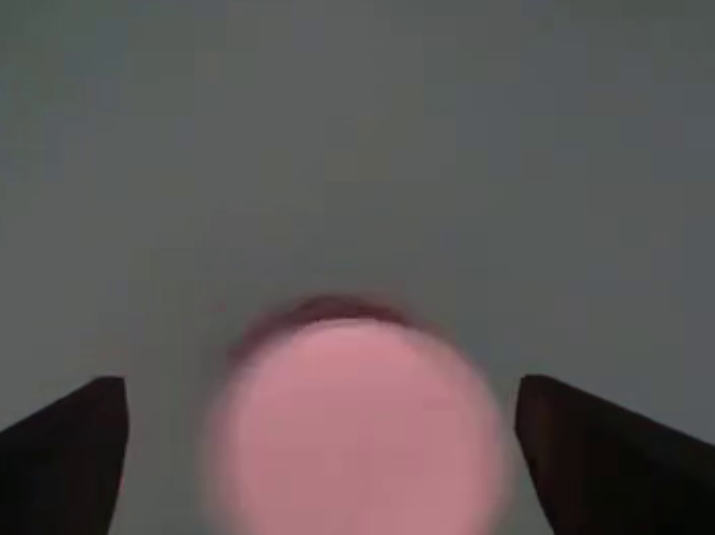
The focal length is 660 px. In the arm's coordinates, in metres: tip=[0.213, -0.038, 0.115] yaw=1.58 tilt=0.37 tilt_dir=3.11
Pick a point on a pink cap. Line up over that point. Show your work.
Pink cap: pixel (360, 456)
Spot straight below the gripper: (313, 390)
Gap right in the image ~ 0.010 m
Gap up in the image ~ -0.014 m
Image right, in the arm's axes = (cos(yaw), sin(yaw)) = (cos(1.58), sin(1.58)) = (-0.009, 1.000)
Image up, in the arm's axes = (-sin(yaw), cos(yaw)) = (-1.000, -0.009)
Move = gap right * image right + gap up * image up = 0.010 * (-0.009, 1.000) + (-0.014) * (-1.000, -0.009) = (0.014, 0.010) m
Goal = tip + move = (0.213, -0.038) + (0.014, 0.010) = (0.227, -0.028) m
Distance to move = sqrt(0.014**2 + 0.010**2) = 0.017 m
Lined up already (within 0.02 m)? 0.017 < 0.02, so yes
